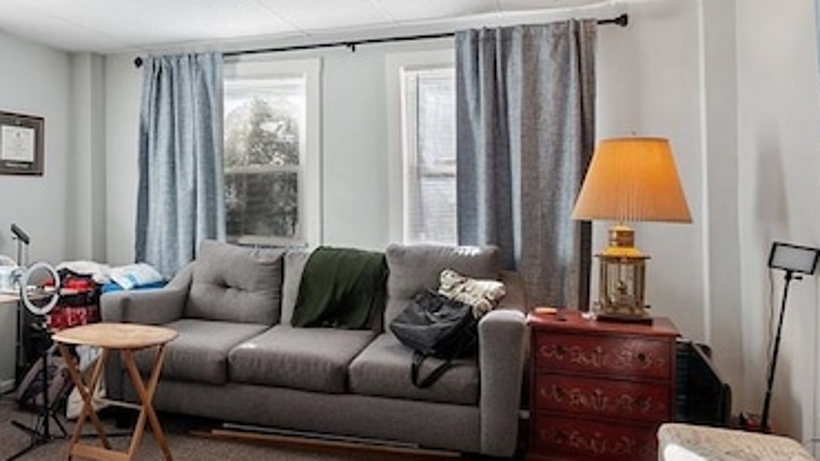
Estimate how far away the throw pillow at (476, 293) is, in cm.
316.8
